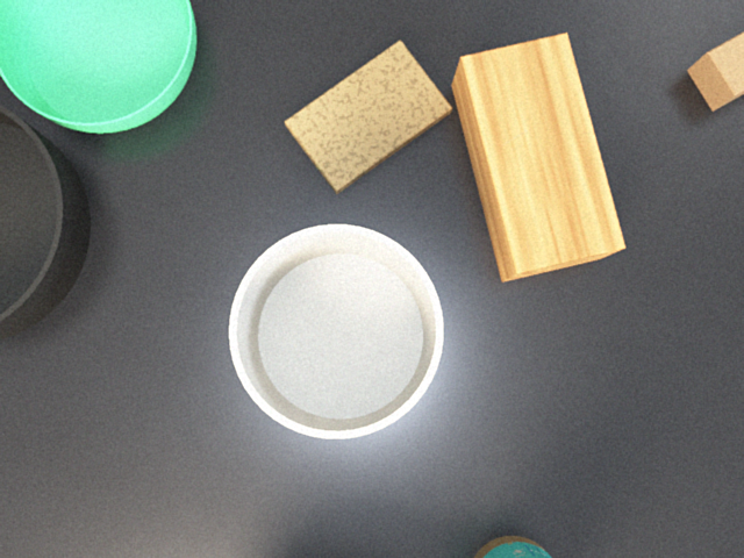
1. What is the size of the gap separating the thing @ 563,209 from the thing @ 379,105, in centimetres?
0.4 cm.
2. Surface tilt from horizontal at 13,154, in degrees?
0 degrees.
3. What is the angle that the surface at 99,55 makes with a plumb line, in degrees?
90 degrees.
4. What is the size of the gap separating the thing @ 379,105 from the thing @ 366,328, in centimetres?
2.9 cm.
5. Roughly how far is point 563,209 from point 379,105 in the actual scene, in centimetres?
11.4 cm.
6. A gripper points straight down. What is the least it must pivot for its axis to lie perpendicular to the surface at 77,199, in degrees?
89 degrees.
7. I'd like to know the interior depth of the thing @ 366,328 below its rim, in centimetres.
6.9 cm.
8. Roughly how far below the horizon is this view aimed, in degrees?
84 degrees.
